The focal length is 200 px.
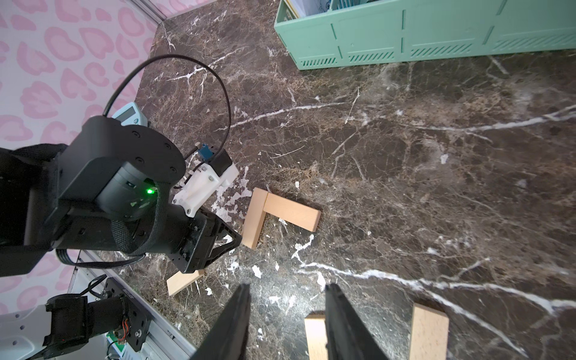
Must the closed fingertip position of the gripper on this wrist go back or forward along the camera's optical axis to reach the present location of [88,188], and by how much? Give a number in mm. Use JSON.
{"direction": "forward", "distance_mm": 59}

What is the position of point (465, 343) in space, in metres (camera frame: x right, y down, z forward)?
(0.180, 0.153, 0.201)

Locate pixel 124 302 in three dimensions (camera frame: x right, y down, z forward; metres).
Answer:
(-0.361, 0.254, 0.449)

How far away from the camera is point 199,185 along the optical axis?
25.0 centimetres

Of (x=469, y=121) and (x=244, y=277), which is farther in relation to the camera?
(x=244, y=277)

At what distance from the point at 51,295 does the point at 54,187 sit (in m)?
0.741

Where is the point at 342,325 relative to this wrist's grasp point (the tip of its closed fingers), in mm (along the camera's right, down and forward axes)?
(19, -4, -26)

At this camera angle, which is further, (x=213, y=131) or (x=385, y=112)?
(x=213, y=131)

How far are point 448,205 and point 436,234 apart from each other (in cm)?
3.3

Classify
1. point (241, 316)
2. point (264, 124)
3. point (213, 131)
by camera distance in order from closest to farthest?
point (241, 316) < point (264, 124) < point (213, 131)

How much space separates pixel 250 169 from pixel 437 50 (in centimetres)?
30.8

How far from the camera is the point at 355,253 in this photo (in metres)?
0.263

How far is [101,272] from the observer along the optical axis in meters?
0.549

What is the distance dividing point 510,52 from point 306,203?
0.288m

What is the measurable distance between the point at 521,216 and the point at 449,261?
0.253 feet

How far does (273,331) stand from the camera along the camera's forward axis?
29.6 centimetres

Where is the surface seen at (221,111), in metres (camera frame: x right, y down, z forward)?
(-0.139, -0.140, 0.439)

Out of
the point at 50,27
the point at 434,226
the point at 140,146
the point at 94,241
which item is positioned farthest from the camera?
the point at 50,27

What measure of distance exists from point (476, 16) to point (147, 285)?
67.0cm

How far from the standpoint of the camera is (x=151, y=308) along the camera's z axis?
42.9 centimetres

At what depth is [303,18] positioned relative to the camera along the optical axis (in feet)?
0.850

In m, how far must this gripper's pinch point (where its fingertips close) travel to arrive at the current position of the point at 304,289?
0.213

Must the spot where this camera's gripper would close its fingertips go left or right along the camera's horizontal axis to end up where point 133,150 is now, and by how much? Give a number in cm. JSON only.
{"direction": "left", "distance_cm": 11.6}

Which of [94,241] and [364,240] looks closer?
[94,241]

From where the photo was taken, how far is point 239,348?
7.5cm

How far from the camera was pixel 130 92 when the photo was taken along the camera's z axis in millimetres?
644

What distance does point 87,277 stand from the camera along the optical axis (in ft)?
1.883
